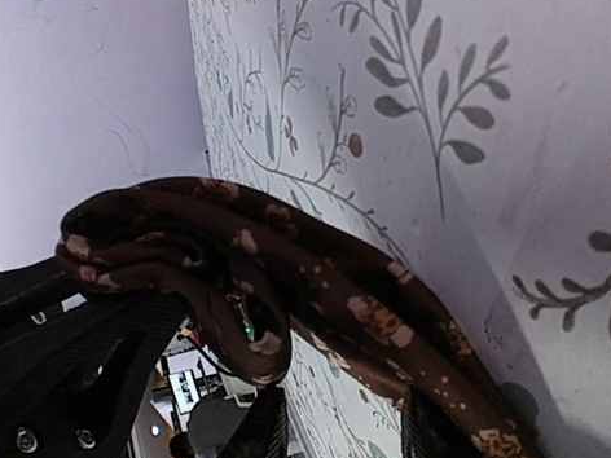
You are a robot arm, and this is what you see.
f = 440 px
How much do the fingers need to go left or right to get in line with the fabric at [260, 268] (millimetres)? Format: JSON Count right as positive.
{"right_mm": -15}
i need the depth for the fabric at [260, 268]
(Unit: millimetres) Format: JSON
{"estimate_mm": 78}
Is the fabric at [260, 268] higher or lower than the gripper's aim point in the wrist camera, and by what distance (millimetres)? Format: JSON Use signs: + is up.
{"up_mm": 38}
